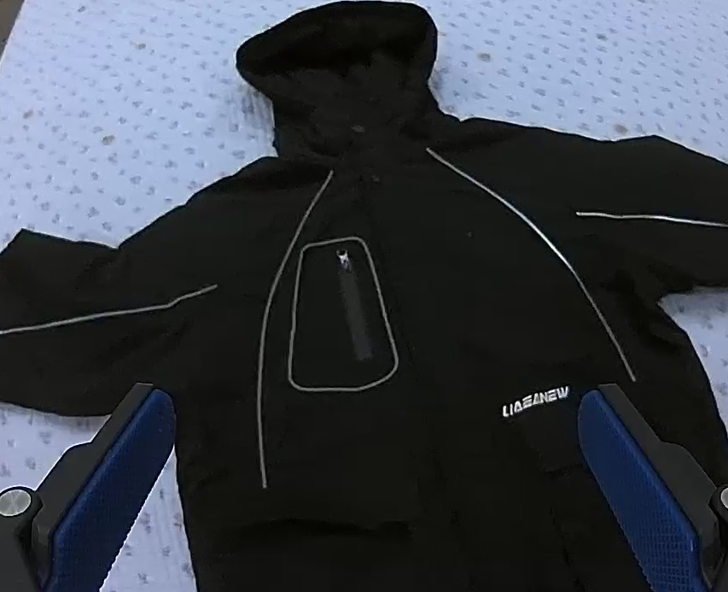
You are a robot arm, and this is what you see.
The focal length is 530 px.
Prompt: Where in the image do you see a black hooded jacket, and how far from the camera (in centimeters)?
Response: 435,340, 49.0 cm

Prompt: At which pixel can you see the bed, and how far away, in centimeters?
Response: 562,16, 75.6 cm

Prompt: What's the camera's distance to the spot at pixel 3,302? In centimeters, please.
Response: Approx. 49.5 cm.

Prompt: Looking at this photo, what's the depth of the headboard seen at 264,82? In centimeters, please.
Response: I'd need a view that shows the headboard, and this one doesn't.

